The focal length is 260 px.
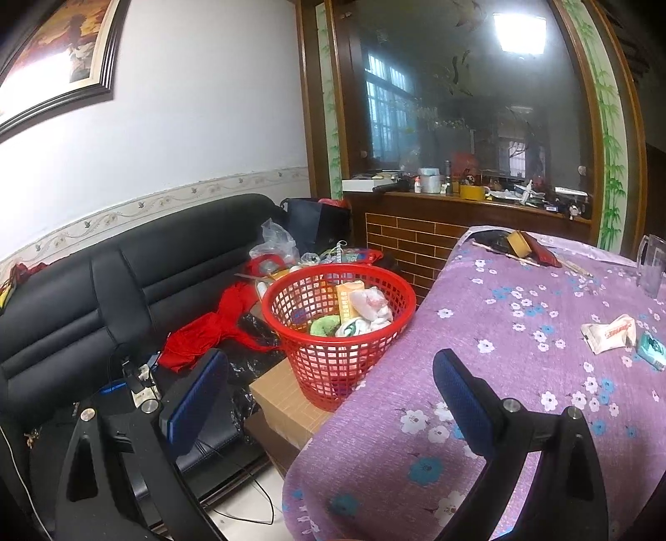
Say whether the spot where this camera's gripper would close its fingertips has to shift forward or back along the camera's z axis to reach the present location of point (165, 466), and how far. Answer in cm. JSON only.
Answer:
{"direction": "back", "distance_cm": 9.1}

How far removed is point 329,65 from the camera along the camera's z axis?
1163 millimetres

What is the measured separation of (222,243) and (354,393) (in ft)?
3.379

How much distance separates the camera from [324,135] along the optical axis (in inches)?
54.64

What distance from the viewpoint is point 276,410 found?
1.258 feet

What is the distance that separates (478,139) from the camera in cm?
88.8

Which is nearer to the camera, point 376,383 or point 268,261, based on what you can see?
point 376,383

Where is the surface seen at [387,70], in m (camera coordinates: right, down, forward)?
(0.312, -1.155, 1.042)

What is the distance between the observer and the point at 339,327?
440 millimetres

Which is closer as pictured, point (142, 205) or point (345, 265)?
point (345, 265)

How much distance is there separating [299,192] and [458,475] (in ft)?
5.750

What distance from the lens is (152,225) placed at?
0.900 meters

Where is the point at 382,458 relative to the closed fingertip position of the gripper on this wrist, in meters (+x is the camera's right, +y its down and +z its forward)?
(0.039, 0.101, 0.024)

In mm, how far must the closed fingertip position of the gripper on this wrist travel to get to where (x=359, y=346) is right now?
154

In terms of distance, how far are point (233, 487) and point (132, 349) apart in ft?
1.963

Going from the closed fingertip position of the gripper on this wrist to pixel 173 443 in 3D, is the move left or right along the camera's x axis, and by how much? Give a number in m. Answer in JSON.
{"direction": "left", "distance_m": 0.048}

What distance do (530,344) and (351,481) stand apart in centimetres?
27.1

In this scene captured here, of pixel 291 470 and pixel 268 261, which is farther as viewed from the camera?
pixel 268 261

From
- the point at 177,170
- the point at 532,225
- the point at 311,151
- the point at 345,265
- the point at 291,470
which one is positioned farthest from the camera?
the point at 311,151

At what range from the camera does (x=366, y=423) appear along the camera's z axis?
19.1cm

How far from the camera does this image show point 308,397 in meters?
0.375

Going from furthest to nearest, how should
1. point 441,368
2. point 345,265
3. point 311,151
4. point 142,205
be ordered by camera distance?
point 311,151 → point 142,205 → point 345,265 → point 441,368

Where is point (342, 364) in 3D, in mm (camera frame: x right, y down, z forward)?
(13, 101, 290)

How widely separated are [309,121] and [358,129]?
295mm

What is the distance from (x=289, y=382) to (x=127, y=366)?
1.950ft

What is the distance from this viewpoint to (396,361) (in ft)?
0.869

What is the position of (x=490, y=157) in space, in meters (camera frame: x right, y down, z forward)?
(0.711, -0.537, 0.885)
